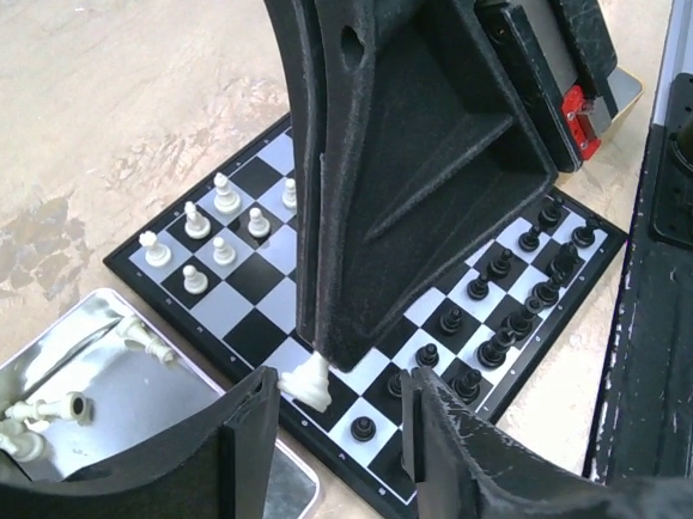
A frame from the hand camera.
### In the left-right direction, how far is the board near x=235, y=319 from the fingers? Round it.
With respect to the gripper tips, the lateral displacement of the board is 9cm to the left.

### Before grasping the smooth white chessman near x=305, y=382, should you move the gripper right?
No.

